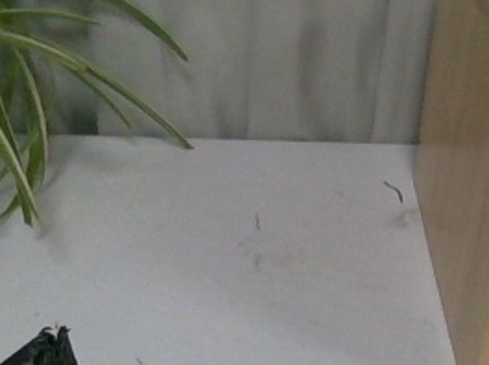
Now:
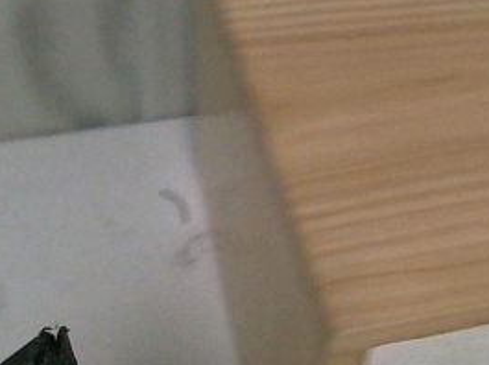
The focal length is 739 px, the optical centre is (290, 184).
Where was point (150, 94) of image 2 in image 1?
[382, 117]
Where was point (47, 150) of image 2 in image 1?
[298, 148]
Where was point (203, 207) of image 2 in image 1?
[418, 193]
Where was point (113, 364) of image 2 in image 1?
[337, 272]
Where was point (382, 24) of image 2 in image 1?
out of view
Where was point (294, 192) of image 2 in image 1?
out of view
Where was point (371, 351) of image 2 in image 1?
out of view
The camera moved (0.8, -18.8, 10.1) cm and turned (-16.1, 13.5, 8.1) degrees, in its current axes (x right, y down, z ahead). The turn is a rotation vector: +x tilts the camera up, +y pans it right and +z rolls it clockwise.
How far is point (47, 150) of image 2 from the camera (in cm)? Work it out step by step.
Match in image 1: (298, 148)
Lens distortion: small
Corrected for the turn = (298, 148) rotated by (16.1, -13.5, -8.1) degrees = (94, -61)
Parallax in y = -61 - 150 = -211 px
Pixels from centre = -61 - 184 = -245 px
Depth = (focal length * move down - pixels from centre * move ahead) / parallax = (739 * (-18.8) - (-245) * 10.1) / (-211) = (-13893.2 - (-2474.5)) / (-211) = -11418.7 / (-211) = 54.1 cm
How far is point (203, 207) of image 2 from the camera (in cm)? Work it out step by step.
Match in image 1: (418, 193)
Lens distortion: small
Corrected for the turn = (418, 193) rotated by (16.1, -13.5, -8.1) degrees = (228, -25)
Parallax in y = -25 - 207 = -232 px
Pixels from centre = -25 - 184 = -209 px
Depth = (focal length * move down - pixels from centre * move ahead) / parallax = (739 * (-18.8) - (-209) * 10.1) / (-232) = (-13893.2 - (-2110.9)) / (-232) = -11782.3 / (-232) = 50.8 cm
